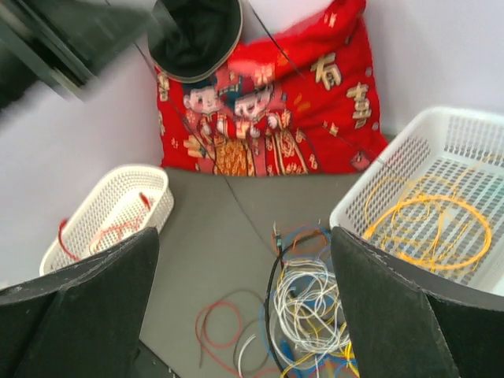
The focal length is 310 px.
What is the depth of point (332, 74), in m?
0.63
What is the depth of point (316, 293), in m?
0.58
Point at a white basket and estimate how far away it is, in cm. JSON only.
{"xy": [114, 204], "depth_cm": 89.3}
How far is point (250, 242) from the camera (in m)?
0.70
